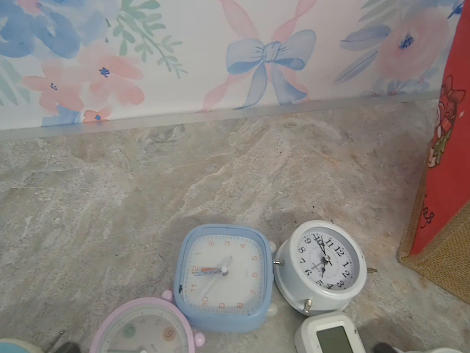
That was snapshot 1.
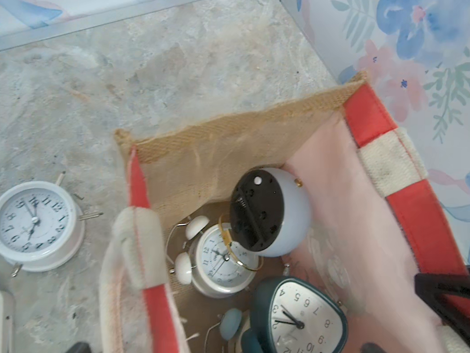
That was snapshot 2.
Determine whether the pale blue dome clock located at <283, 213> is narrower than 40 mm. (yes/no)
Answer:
no
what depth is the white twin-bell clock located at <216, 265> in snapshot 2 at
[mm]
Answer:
Approximately 350 mm.
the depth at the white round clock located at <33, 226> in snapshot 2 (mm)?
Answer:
Somewhere near 316 mm.
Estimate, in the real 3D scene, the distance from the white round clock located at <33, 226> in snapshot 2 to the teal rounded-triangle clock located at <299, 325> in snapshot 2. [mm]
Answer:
About 286 mm, straight-line.
